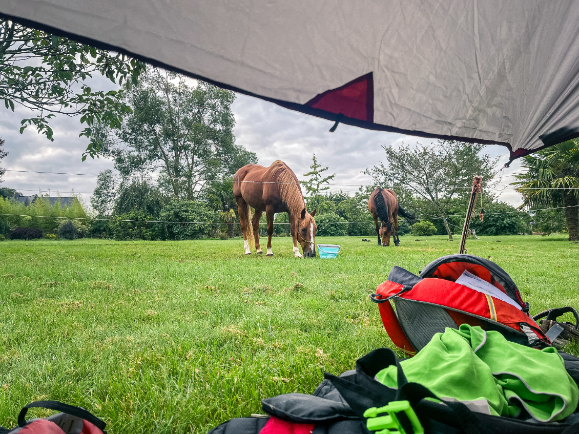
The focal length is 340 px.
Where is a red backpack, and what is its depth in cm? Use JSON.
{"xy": [454, 303], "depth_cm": 106.9}
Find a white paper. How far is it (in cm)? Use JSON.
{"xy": [484, 287], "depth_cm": 112.3}
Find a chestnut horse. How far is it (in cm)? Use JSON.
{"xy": [272, 201], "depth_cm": 444.1}
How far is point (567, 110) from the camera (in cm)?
108.9
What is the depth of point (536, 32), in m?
0.960
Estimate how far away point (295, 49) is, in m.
0.783
